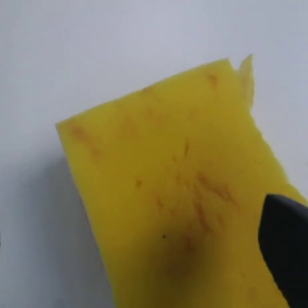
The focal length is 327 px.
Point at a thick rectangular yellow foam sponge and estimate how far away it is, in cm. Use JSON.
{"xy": [181, 200], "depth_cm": 15.3}
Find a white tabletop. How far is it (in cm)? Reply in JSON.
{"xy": [15, 80], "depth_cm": 24.5}
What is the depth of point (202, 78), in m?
0.163
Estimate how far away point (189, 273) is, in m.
0.147
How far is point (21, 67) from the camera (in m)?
0.247
